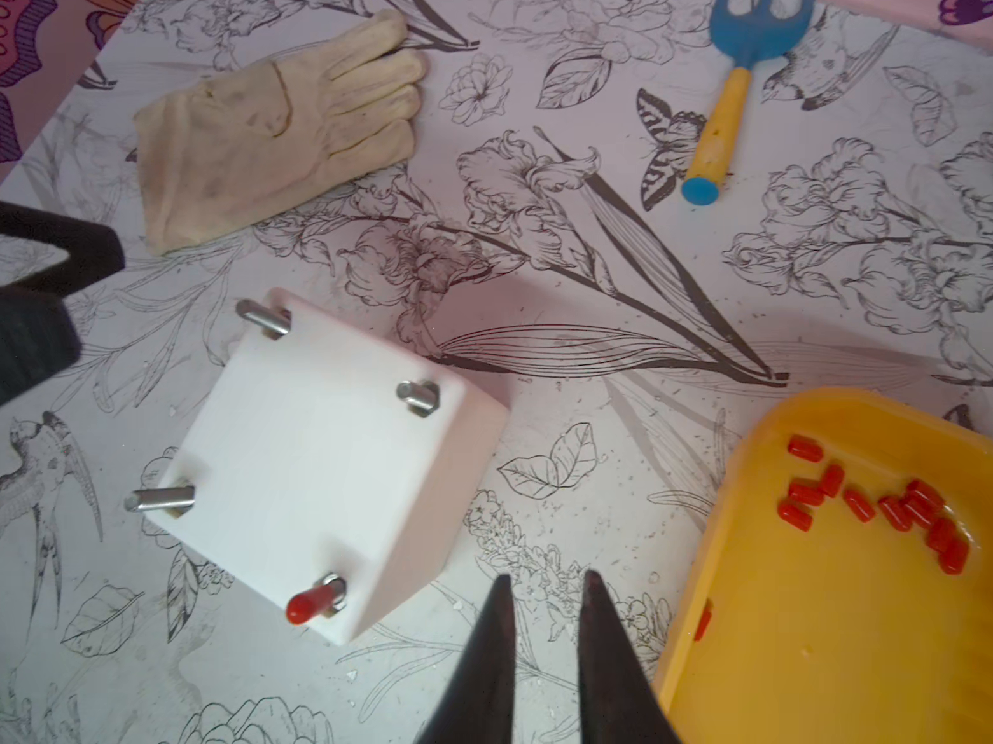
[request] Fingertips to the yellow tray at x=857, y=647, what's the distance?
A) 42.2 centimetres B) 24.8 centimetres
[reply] B) 24.8 centimetres
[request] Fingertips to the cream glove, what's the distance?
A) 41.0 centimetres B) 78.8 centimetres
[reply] A) 41.0 centimetres
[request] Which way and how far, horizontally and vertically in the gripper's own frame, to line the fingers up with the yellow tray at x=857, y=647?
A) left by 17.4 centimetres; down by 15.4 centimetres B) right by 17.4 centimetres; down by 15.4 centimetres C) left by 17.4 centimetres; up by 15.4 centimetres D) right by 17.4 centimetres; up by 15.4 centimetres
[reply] B) right by 17.4 centimetres; down by 15.4 centimetres
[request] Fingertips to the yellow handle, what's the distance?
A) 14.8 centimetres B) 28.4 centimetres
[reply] B) 28.4 centimetres
